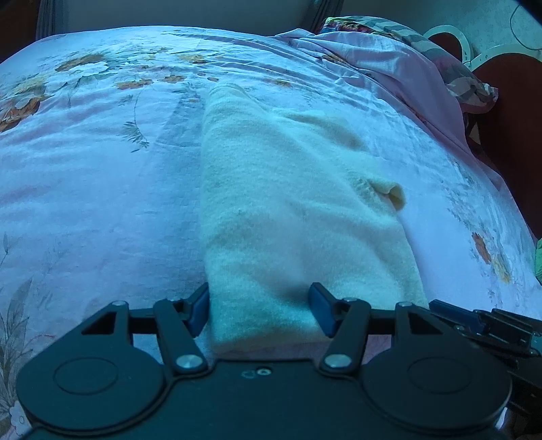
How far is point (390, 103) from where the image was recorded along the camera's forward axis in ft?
1.917

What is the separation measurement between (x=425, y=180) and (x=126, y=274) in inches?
16.84

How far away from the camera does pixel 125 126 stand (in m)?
0.228

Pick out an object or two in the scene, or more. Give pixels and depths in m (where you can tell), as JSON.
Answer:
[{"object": "floral bedsheet", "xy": [84, 189], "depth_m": 0.167}, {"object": "patterned pillow", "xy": [455, 72]}, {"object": "dark headboard", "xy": [508, 101]}, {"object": "cream knitted garment", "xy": [291, 202], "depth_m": 0.179}]

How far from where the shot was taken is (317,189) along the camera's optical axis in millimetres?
198

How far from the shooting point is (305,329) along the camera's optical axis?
127 millimetres

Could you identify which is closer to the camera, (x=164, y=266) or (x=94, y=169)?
(x=164, y=266)

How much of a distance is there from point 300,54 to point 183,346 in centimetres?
93.4

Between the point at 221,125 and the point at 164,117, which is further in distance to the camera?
the point at 164,117

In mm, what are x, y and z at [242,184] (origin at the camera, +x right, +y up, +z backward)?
(-16, 32, -176)

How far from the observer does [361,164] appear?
252 millimetres

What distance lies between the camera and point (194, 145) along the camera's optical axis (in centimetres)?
24.0

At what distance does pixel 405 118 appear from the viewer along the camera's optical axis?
562 millimetres

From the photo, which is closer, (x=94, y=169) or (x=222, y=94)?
(x=94, y=169)

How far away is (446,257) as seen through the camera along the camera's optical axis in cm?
24.2

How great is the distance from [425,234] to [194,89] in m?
0.369

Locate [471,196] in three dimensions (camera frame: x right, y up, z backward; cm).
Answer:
(45.4, 7.2, -41.3)

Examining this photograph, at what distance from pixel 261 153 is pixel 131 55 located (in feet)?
1.523
